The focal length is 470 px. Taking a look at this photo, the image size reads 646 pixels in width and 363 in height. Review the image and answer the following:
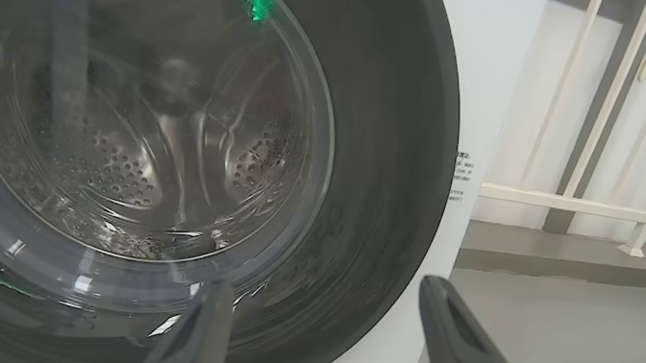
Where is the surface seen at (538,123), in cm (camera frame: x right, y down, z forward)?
(65.5, -17.5, 140.2)

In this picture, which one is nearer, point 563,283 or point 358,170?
point 358,170

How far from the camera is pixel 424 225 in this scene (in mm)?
368

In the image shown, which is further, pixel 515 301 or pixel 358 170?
pixel 515 301

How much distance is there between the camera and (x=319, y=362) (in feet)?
1.293

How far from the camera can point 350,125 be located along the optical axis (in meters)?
0.349

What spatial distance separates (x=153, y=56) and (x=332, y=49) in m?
0.133

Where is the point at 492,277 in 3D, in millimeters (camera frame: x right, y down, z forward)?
(493, 282, 1319)

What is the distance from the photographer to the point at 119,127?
0.377 meters

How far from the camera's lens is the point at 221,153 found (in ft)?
1.285

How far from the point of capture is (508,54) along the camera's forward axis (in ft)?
1.223

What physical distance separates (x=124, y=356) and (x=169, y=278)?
7.4 centimetres

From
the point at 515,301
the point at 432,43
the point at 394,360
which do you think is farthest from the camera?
the point at 515,301

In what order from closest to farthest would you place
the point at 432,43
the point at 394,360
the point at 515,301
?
1. the point at 432,43
2. the point at 394,360
3. the point at 515,301

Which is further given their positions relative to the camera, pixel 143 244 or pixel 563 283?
pixel 563 283

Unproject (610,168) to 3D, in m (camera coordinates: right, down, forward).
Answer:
(0.958, -0.043, 1.513)

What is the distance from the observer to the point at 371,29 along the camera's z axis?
318 mm

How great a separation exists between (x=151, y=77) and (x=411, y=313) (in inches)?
12.20

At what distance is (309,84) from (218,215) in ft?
0.477

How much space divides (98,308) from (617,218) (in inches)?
63.20

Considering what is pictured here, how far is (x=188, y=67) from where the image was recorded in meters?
0.355

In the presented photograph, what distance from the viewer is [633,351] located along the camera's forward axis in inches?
41.67

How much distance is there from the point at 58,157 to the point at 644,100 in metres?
1.632
